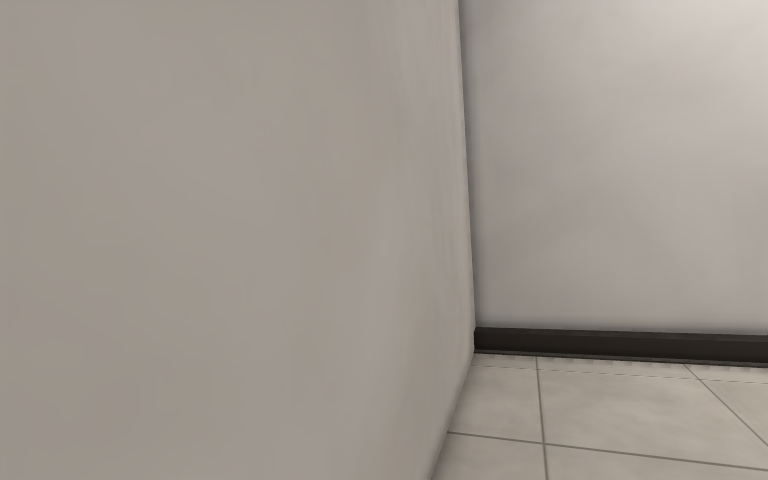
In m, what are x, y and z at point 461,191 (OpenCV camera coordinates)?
(0.184, -0.115, 0.938)

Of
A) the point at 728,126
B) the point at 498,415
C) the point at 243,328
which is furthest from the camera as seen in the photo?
the point at 728,126

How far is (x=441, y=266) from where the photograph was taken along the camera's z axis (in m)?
0.676

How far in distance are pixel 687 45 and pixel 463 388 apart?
0.898m

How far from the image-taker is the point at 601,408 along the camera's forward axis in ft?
2.299

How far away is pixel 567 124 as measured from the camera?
968 millimetres

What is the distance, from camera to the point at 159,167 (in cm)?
15.7

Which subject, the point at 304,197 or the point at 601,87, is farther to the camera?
the point at 601,87

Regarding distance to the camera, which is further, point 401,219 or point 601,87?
point 601,87

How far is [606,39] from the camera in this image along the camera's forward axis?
3.046 ft

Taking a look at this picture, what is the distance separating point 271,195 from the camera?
0.743ft

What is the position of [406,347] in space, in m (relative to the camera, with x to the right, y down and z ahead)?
(0.026, 0.126, 0.463)

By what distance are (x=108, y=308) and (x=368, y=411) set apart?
259 millimetres

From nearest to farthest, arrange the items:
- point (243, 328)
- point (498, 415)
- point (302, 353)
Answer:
1. point (243, 328)
2. point (302, 353)
3. point (498, 415)

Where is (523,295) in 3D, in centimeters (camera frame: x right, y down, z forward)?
(36.3, 14.4, 103.1)

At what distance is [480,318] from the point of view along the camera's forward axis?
1072 millimetres

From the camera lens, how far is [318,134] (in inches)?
11.13

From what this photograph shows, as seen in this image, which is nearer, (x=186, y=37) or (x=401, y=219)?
(x=186, y=37)

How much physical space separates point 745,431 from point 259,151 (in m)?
0.807

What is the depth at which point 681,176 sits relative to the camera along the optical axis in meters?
0.899

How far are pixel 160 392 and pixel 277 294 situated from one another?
0.274 feet

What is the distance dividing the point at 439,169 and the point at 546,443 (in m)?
0.470

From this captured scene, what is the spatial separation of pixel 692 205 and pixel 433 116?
669 mm
